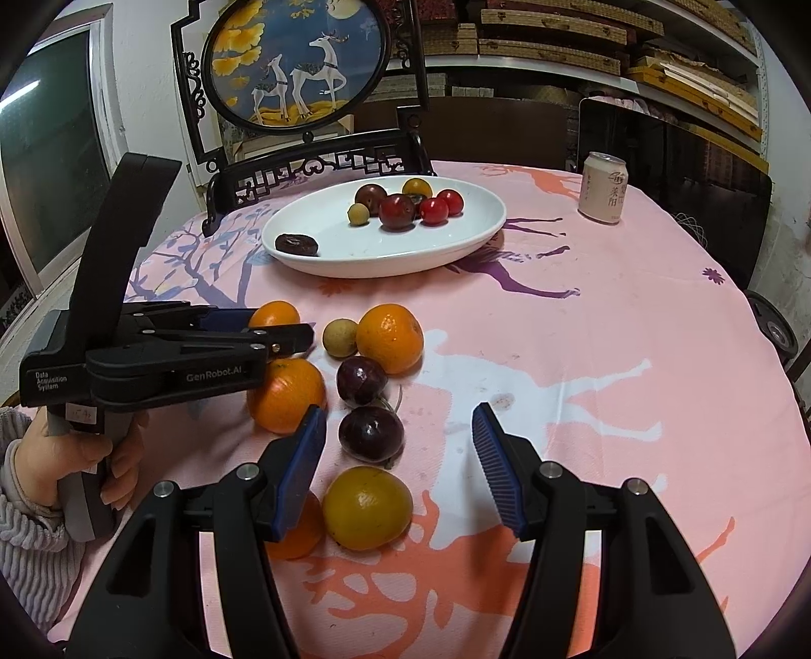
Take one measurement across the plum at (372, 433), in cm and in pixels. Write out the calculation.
Real size ≈ 3.1 cm
Endpoints: (339, 427), (404, 440)
Size in pixels = √((404 - 339)² + (440 - 427)²) = 66 px
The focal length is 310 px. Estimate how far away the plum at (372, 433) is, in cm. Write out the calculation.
Depth = focal length × real size / size in pixels = 310 × 3.1 / 66 = 14.6 cm
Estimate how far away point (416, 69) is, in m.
0.36
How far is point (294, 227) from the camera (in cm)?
33.8
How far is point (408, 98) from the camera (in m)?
0.95
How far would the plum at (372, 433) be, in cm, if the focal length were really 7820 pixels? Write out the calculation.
Depth = focal length × real size / size in pixels = 7820 × 3.1 / 66 = 367.3 cm
